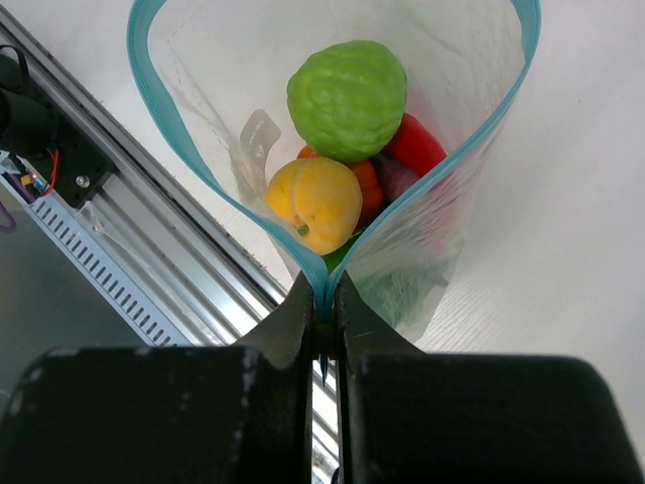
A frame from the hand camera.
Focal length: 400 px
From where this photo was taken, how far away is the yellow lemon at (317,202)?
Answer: Around 23 cm.
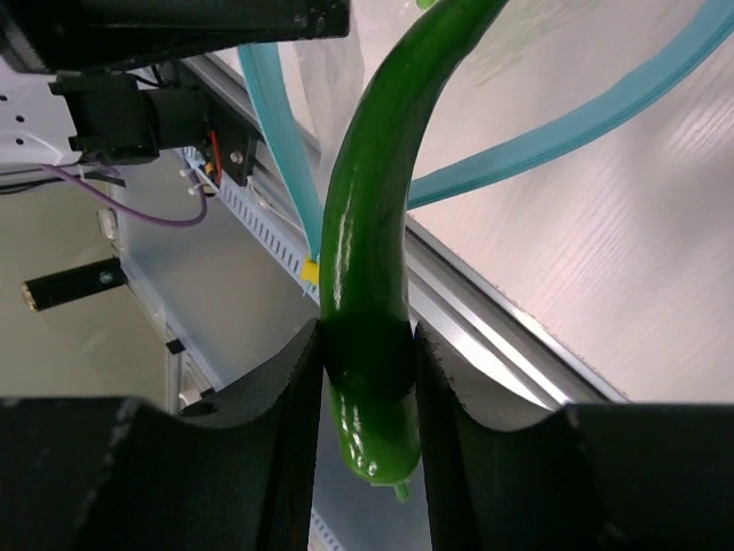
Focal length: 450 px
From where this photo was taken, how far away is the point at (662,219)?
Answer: Around 23 cm.
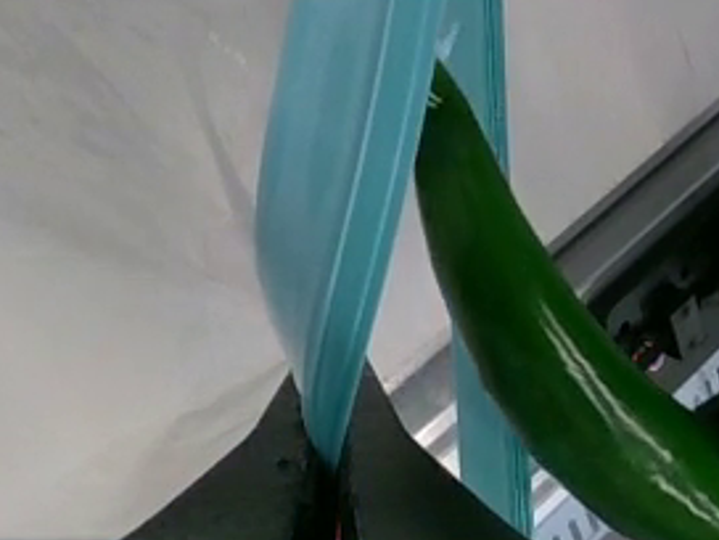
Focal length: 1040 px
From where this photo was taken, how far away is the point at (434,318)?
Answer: Around 39 cm.
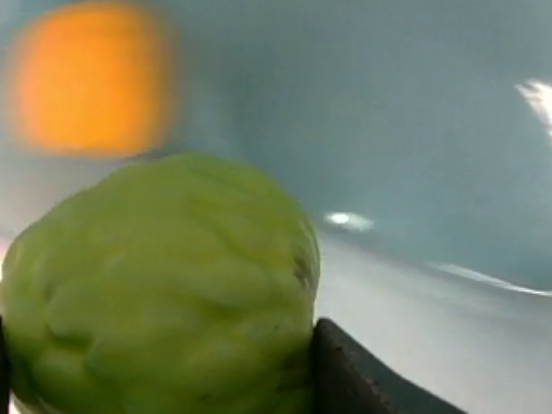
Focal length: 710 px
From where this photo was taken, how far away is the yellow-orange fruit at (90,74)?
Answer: Around 26 cm.
